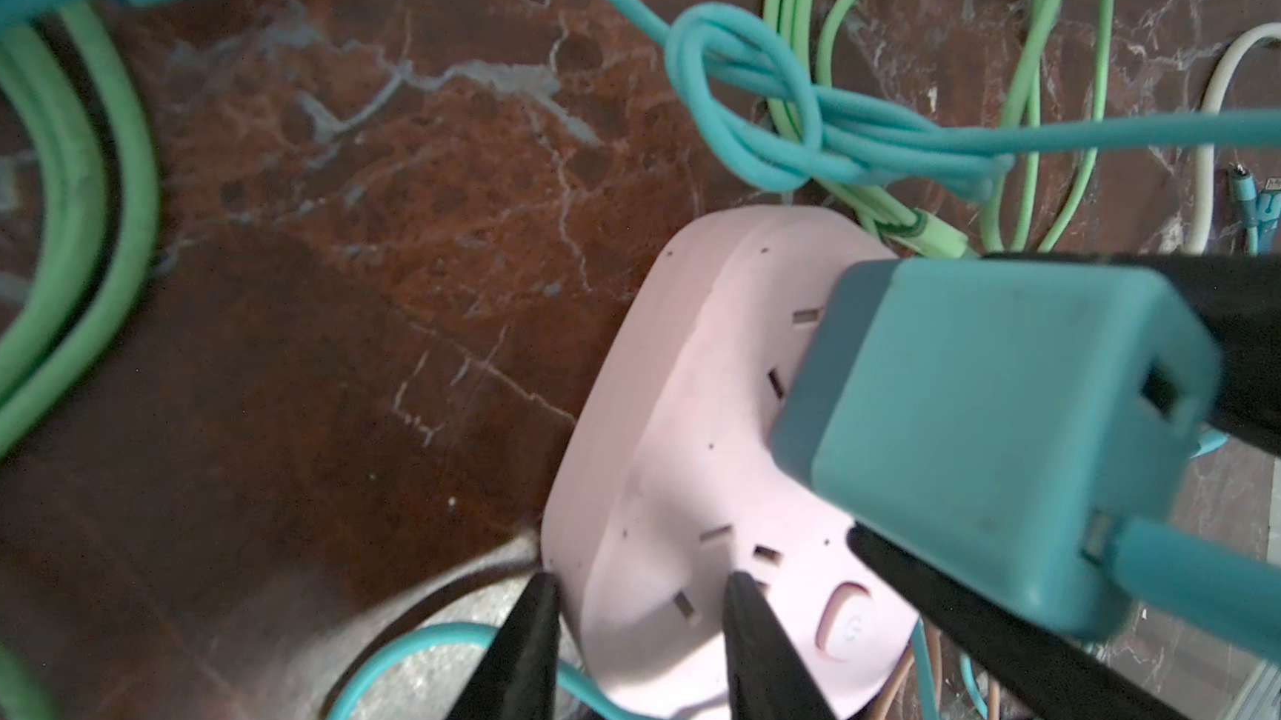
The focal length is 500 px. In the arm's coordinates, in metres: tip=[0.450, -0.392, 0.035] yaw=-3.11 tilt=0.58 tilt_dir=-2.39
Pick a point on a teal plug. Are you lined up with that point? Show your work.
Teal plug: pixel (996, 430)
Going straight down, the gripper lands at: (637, 606)
Offset right in the picture ≈ 0.026 m
Offset up in the picture ≈ 0.041 m
Picture right, in the arm's axes = (cos(yaw), sin(yaw)) = (cos(-3.11), sin(-3.11)) = (-1.000, -0.032)
Picture up, in the arm's axes = (-sin(yaw), cos(yaw)) = (0.032, -1.000)
Move = offset right × picture right + offset up × picture up = 0.026 × (-1.000, -0.032) + 0.041 × (0.032, -1.000) = (-0.025, -0.042) m
New position = tip + move = (0.450, -0.392) + (-0.025, -0.042) = (0.425, -0.434) m
Distance to move = √((-0.025)² + (-0.042)²) = 0.049 m
Lined up (within 0.02 m)? 0.049 ≥ 0.02, so no
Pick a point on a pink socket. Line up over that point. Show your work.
Pink socket: pixel (673, 462)
Going straight down, the gripper lands at: (637, 606)
Offset right in the picture ≈ 0.004 m
Offset up in the picture ≈ 0.028 m
Picture right, in the arm's axes = (cos(yaw), sin(yaw)) = (cos(-3.11), sin(-3.11)) = (-1.000, -0.032)
Picture up, in the arm's axes = (-sin(yaw), cos(yaw)) = (0.032, -1.000)
Move = offset right × picture right + offset up × picture up = 0.004 × (-1.000, -0.032) + 0.028 × (0.032, -1.000) = (-0.003, -0.028) m
New position = tip + move = (0.450, -0.392) + (-0.003, -0.028) = (0.447, -0.420) m
Distance to move = √((-0.003)² + (-0.028)²) = 0.028 m
Lined up to begin with (within 0.02 m)? 0.028 ≥ 0.02, so no
